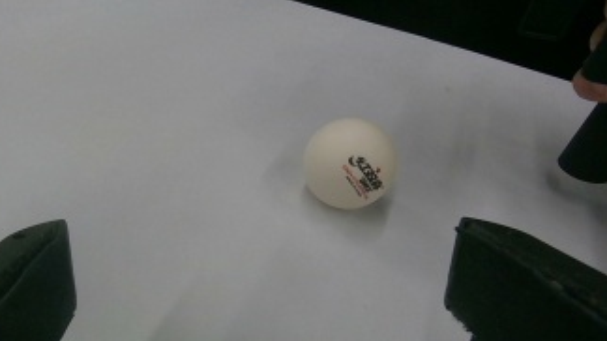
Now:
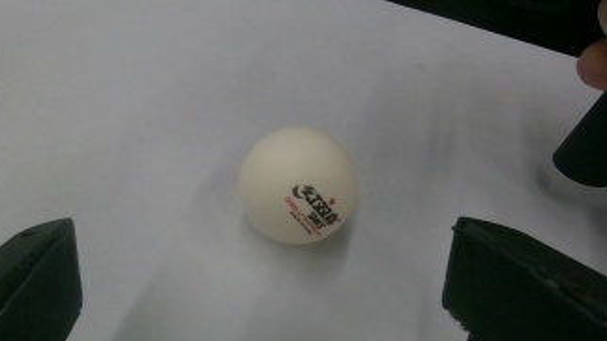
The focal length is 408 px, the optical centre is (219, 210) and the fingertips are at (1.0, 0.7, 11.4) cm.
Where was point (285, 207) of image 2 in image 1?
[342, 173]
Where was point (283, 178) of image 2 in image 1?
[341, 152]
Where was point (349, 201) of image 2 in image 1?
[390, 175]
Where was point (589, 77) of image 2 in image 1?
[583, 94]
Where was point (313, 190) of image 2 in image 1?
[364, 160]
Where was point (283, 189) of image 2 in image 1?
[341, 159]
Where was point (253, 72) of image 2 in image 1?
[307, 86]
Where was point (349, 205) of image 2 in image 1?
[390, 178]
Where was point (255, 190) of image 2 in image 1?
[318, 162]
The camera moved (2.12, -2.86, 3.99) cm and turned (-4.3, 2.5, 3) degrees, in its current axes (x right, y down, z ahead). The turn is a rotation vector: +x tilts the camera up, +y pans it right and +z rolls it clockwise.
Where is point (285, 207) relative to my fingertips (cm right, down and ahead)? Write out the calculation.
Match in image 1: (342, 173)
Lens distortion: small
Without the rotation = (342, 173) rotated by (4.3, -2.5, -3) degrees = (321, 137)
Shift in y = 137 − 207 = -70 px
Pixels from centre = 137 − 210 = -73 px
Depth = (focal length × move down − pixels from centre × move ahead) / shift = (408 × (-2.86) − (-73) × 3.99) / (-70) = (-1166.88 − (-291.27)) / (-70) = -875.61 / (-70) = 12.5 cm
Right of the camera = (x − centre x) × depth / focal length = (285 − 219) × 12.5 / 408 = 2.0 cm
Down from the camera = (y − centre y) × depth / focal length = (207 − 210) × 12.5 / 408 = -0.1 cm
Offset = (right, down, depth) − fingertips = (2.0, -0.1, 12.5) − (1.0, 0.7, 11.4) = (1.0, -0.8, 1.1) cm
If I closed now, would that point be between the fingertips? maybe
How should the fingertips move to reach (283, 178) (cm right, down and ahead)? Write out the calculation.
Match in image 1: (341, 152)
Lens distortion: small
Without the rotation = (341, 152) rotated by (4.3, -2.5, -3) degrees = (319, 115)
Shift in y = 115 − 178 = -63 px
Pixels from centre = 115 − 210 = -95 px
Depth = (focal length × move down − pixels from centre × move ahead) / shift = (408 × (-2.86) − (-95) × 3.99) / (-63) = (-1166.88 − (-379.05)) / (-63) = -787.83 / (-63) = 12.5 cm
Right of the camera = (x − centre x) × depth / focal length = (283 − 219) × 12.5 / 408 = 2.0 cm
Down from the camera = (y − centre y) × depth / focal length = (178 − 210) × 12.5 / 408 = -1.0 cm
Offset = (right, down, depth) − fingertips = (2.0, -1.0, 12.5) − (1.0, 0.7, 11.4) = (1.0, -1.7, 1.1) cm
If I closed now, would that point be between the fingertips? no
